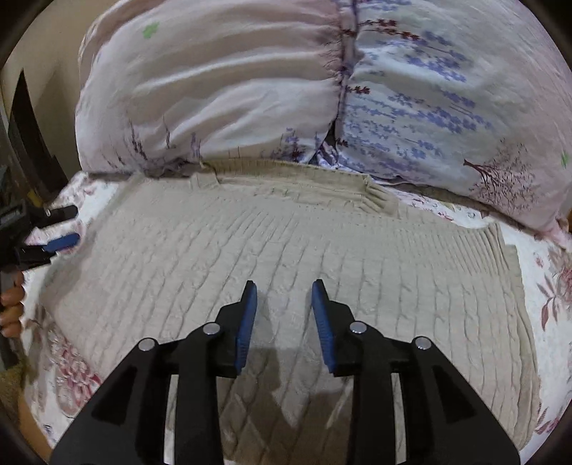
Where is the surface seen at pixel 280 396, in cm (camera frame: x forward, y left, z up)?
(9.7, 0.2, -8.8)

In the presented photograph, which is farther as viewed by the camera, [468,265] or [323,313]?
[468,265]

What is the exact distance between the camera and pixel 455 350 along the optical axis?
3.71 inches

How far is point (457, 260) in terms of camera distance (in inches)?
5.57

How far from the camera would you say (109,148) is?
9.13 inches

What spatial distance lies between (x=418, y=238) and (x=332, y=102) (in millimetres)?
164

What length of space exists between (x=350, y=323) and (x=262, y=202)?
15.0 cm

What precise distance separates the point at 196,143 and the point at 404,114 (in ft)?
0.738

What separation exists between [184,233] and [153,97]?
164 millimetres

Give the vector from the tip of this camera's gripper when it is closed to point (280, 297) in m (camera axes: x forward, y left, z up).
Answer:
(0.007, 0.004, -0.003)

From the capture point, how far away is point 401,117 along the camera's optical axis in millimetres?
175

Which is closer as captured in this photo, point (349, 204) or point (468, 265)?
point (468, 265)

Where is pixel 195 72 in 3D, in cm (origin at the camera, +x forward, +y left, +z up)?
(16.5, 9.1, 16.6)

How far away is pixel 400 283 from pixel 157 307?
17.3 centimetres

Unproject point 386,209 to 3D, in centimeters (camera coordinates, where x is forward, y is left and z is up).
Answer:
(19.0, -9.6, 2.4)

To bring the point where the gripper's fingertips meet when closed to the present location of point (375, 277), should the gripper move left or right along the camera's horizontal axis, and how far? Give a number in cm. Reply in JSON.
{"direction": "right", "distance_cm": 6.1}

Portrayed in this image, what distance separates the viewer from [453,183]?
19.2cm

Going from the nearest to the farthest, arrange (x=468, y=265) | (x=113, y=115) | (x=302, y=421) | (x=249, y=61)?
(x=302, y=421)
(x=468, y=265)
(x=249, y=61)
(x=113, y=115)

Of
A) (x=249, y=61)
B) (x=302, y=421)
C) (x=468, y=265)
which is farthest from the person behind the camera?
(x=249, y=61)

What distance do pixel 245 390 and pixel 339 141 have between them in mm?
252

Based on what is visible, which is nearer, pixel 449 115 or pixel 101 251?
pixel 449 115

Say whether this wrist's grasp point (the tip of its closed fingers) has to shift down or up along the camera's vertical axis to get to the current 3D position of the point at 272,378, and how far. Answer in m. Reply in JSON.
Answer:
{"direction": "down", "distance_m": 0.044}

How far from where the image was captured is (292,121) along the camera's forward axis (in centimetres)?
19.8

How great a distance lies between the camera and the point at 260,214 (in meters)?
0.194

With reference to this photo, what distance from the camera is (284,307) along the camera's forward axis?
0.132 m

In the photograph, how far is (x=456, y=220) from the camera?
191 millimetres

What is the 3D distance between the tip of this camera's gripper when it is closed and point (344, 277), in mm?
42
